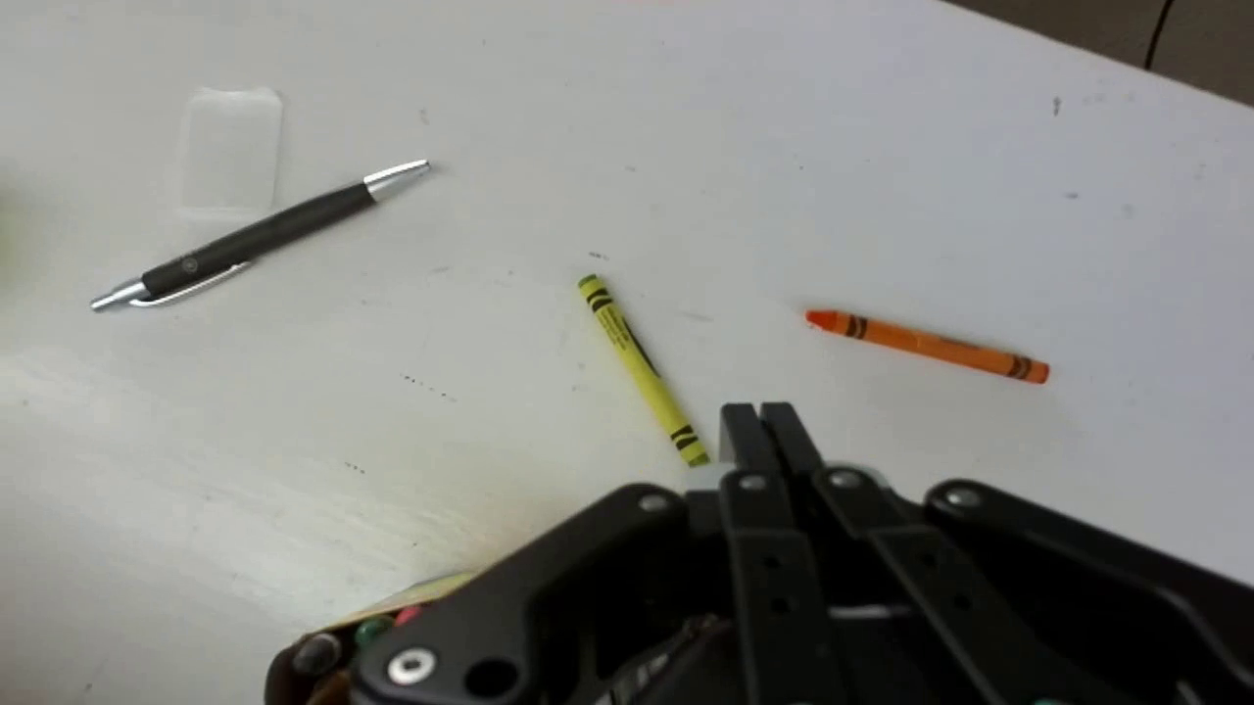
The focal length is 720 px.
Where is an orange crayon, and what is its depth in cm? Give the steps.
Location: (1003, 363)
Endpoints: (805, 314), (1048, 374)
Span in pixels = sqrt((1048 - 805)**2 + (374 - 314)**2) = 250 px
True span ~ 9.0 cm
Distance = focal length * true span / span in pixels = 720 * 9.0 / 250 = 25.9 cm
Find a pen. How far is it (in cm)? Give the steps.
Location: (211, 262)
Endpoints: (122, 303), (429, 165)
Span in pixels = sqrt((429 - 122)**2 + (303 - 165)**2) = 337 px
True span ~ 12.7 cm
Distance = focal length * true span / span in pixels = 720 * 12.7 / 337 = 27.1 cm
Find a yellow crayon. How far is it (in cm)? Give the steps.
Location: (677, 427)
Endpoints: (585, 277), (700, 464)
Span in pixels = sqrt((700 - 585)**2 + (464 - 277)**2) = 220 px
True span ~ 8.1 cm
Distance = focal length * true span / span in pixels = 720 * 8.1 / 220 = 26.5 cm
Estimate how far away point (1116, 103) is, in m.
0.285
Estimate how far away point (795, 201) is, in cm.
28.0
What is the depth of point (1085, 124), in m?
0.284
